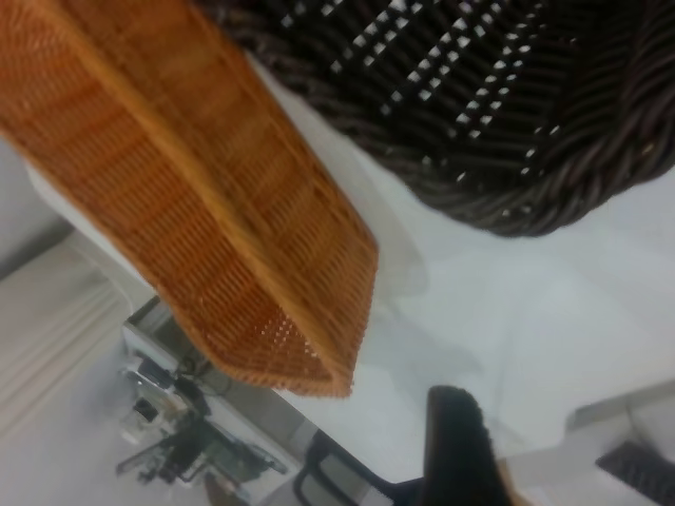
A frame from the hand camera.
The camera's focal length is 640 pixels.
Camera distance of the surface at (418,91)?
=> 7 inches.
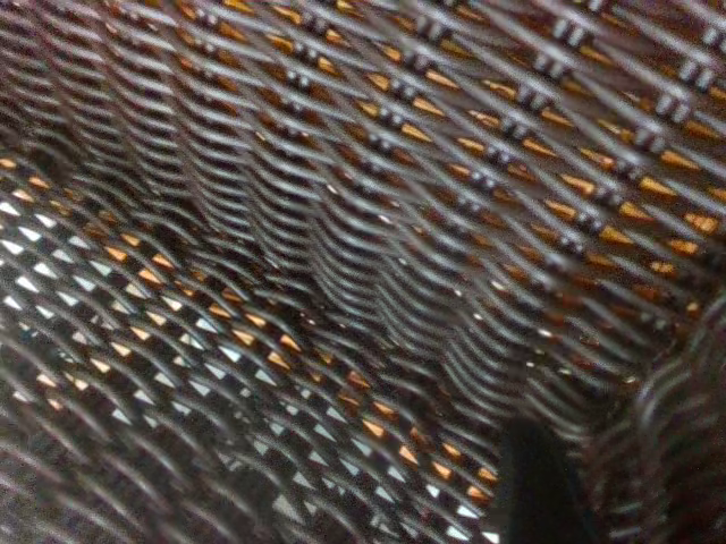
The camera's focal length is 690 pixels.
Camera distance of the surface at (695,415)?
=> 5 inches.
